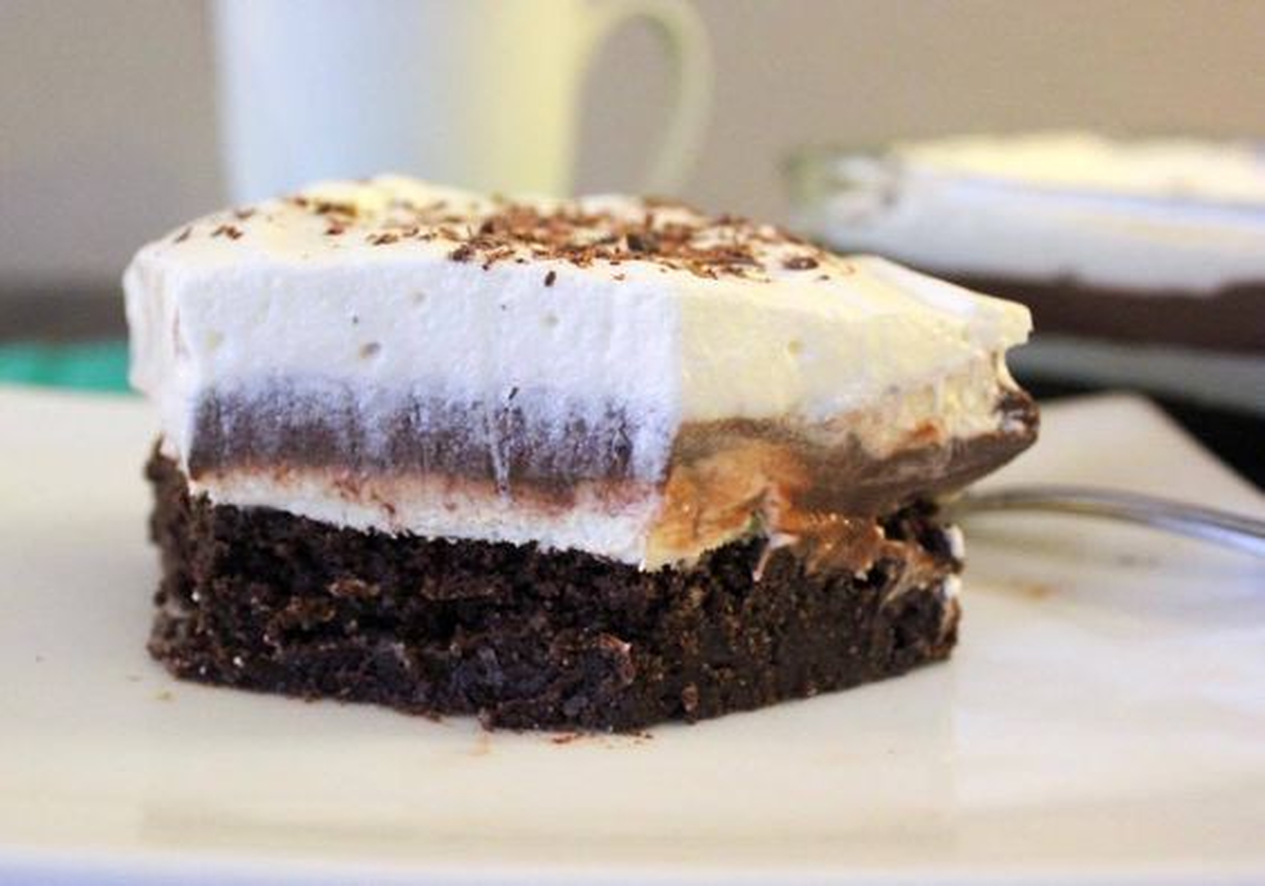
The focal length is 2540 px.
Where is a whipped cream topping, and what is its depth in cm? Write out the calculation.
Position in the image: (548, 333)
Opposite edges: (131, 319), (1019, 339)
Size in pixels = sqrt((1019 - 131)^2 + (339 - 319)^2) = 888 px
Actual size: about 8.5 cm
Distance = focal length * actual size / size in pixels = 2540 * 8.5 / 888 = 24.3 cm
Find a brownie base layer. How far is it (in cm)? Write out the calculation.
Position in the image: (530, 617)
Opposite edges: (160, 604), (954, 638)
Size in pixels = sqrt((954 - 160)^2 + (638 - 604)^2) = 795 px
Actual size: about 7.8 cm
Distance = focal length * actual size / size in pixels = 2540 * 7.8 / 795 = 24.9 cm
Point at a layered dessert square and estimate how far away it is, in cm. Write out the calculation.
Position in the image: (557, 454)
Opposite edges: (160, 440), (1014, 454)
Size in pixels = sqrt((1014 - 160)^2 + (454 - 440)^2) = 854 px
Actual size: about 8.3 cm
Distance = focal length * actual size / size in pixels = 2540 * 8.3 / 854 = 24.7 cm
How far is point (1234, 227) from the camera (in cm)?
34.7
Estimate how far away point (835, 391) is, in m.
0.24
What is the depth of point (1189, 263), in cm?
35.1
